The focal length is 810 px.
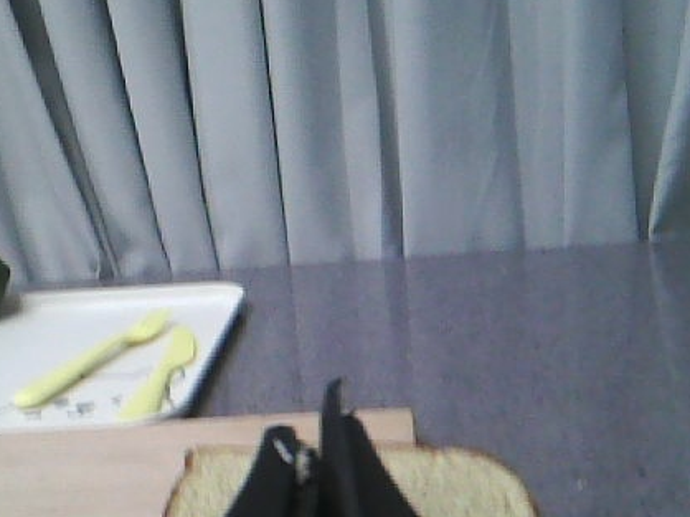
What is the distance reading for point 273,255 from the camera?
2.633ft

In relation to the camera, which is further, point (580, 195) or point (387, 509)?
point (580, 195)

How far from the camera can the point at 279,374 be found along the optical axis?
0.527 meters

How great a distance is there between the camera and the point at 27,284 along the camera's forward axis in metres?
0.812

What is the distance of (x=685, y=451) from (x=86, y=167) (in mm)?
595

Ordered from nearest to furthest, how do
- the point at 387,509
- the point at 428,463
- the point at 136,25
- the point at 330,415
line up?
the point at 387,509
the point at 330,415
the point at 428,463
the point at 136,25

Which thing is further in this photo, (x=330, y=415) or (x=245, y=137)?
(x=245, y=137)

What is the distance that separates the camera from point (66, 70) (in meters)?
0.750

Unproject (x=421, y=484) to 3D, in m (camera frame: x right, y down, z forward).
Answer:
(0.029, 0.087, 0.316)

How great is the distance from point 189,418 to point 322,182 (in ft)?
1.189

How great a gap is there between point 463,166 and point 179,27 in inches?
11.70

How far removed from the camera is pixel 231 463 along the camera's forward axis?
1.118 ft

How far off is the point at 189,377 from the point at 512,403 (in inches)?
7.99

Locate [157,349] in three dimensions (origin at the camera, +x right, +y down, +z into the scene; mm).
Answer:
(-134, 65, 576)

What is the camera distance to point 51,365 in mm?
560

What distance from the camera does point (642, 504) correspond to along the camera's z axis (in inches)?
13.97

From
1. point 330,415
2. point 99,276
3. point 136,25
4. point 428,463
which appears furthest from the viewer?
point 99,276

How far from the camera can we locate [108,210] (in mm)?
788

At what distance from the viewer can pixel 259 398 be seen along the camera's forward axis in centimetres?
49.2

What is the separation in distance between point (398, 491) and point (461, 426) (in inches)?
13.94

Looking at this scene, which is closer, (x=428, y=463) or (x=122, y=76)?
(x=428, y=463)

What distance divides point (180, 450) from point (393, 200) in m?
0.446

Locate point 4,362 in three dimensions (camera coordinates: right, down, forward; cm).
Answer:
(-24.5, 7.5, 57.5)
